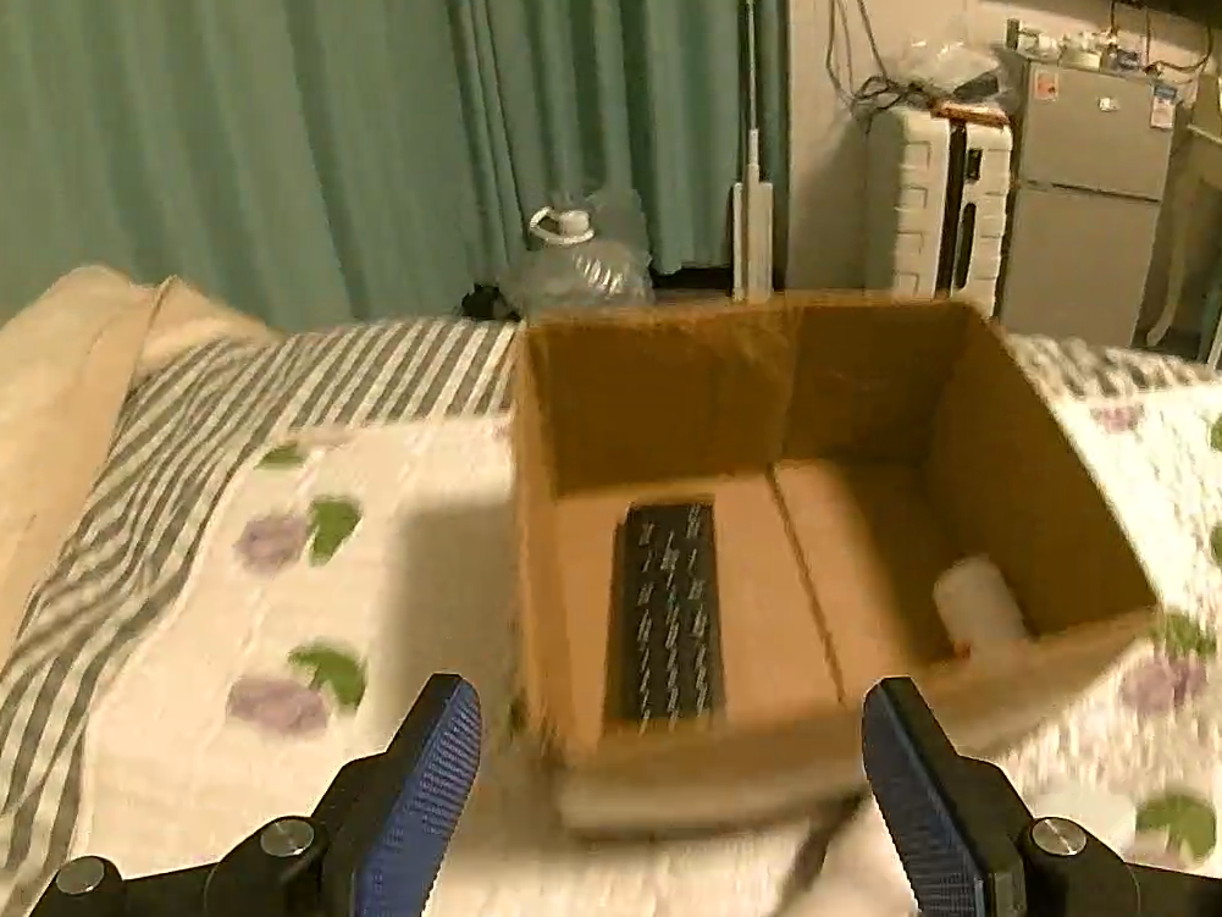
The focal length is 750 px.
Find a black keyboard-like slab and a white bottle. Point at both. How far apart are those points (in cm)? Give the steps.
Black keyboard-like slab: pixel (667, 609), depth ≈ 32.3 cm
White bottle: pixel (979, 602), depth ≈ 31.7 cm
Offset in the image plane ≈ 14.1 cm
Depth offset = 32.3 - 31.7 = 0.6 cm
Total distance = √(offset in the image plane² + depth offset²) = √(14.1² + 0.6²) = 14.1 cm
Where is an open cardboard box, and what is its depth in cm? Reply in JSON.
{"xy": [1026, 443], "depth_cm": 30.5}
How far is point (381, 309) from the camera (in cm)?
160.8
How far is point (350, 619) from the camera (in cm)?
33.1
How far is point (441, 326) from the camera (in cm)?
54.2
